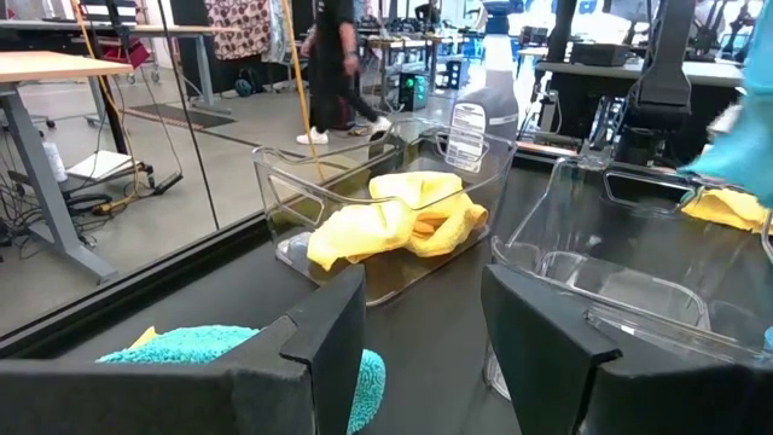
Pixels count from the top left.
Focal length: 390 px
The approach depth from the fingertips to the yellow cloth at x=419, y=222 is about 10.9 inches.
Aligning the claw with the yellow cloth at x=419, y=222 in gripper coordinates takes 0.8 inches to the right and 3.2 inches down.
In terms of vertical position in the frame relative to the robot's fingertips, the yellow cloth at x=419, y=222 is further up.
